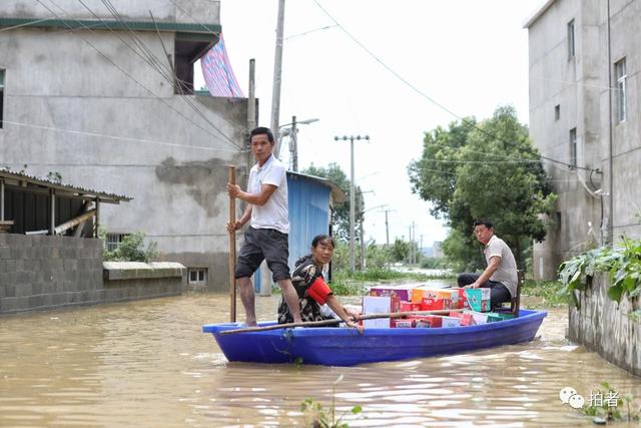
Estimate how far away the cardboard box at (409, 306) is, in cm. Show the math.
Opposite edges: (399, 306), (420, 306)
Real size ~ 23.2 cm
Size in the image = 420 - 399 = 21 px
Focal length ~ 890 px
Depth = focal length * real size / size in the image = 890 * 23.2 / 21 = 983.2 cm
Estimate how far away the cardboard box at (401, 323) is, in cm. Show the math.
Opposite edges: (391, 322), (415, 322)
Real size ~ 25.0 cm
Size in the image = 415 - 391 = 24 px
Depth = focal length * real size / size in the image = 890 * 25.0 / 24 = 927.1 cm
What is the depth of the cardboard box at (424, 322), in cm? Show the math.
Opposite edges: (412, 321), (441, 321)
Real size ~ 31.6 cm
Size in the image = 441 - 412 = 29 px
Depth = focal length * real size / size in the image = 890 * 31.6 / 29 = 969.8 cm
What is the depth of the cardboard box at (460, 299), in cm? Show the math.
Opposite edges: (457, 288), (462, 308)
Real size ~ 23.9 cm
Size in the image = sqrt((462 - 457)**2 + (308 - 288)**2) = 21 px
Depth = focal length * real size / size in the image = 890 * 23.9 / 21 = 1012.9 cm
